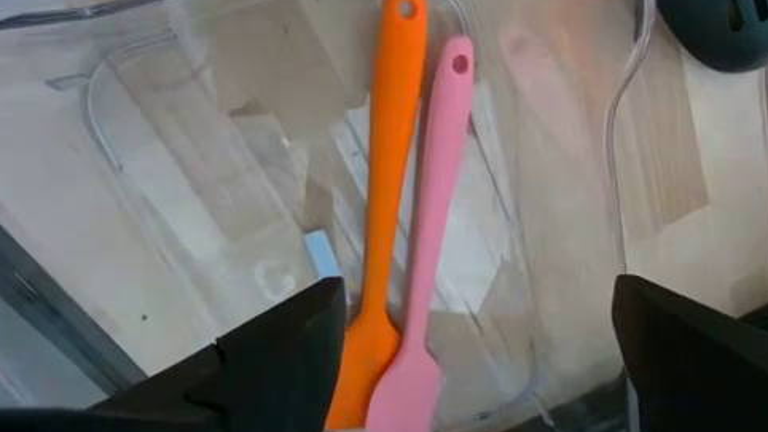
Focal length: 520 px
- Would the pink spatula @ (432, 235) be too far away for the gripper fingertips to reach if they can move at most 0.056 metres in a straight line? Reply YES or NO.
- YES
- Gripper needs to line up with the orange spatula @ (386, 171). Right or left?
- Left
